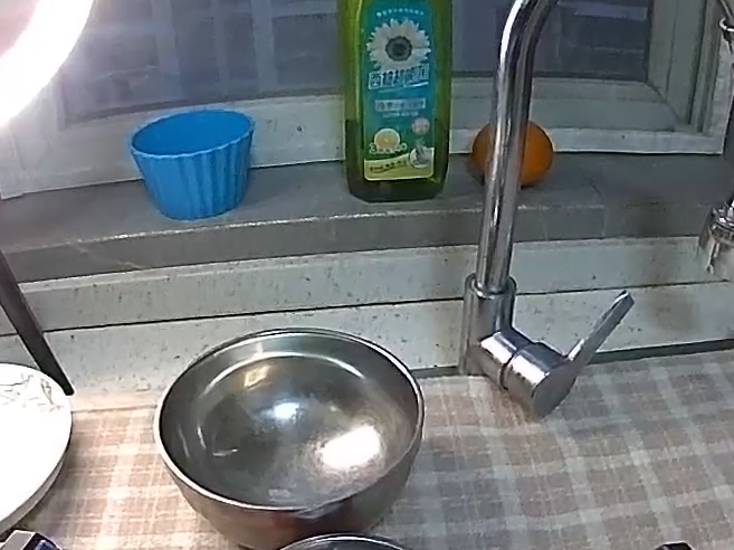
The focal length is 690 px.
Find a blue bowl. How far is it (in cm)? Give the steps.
Position in the image: (193, 157)
Endpoints: (136, 164), (249, 164)
Apparent span = 249 - 136 = 113 px
True span ~ 9.7 cm
Depth = focal length * true span / apparent span = 690 * 9.7 / 113 = 59.2 cm
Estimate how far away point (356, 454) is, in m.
0.394
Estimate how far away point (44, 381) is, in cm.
47.1
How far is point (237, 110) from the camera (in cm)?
64.6
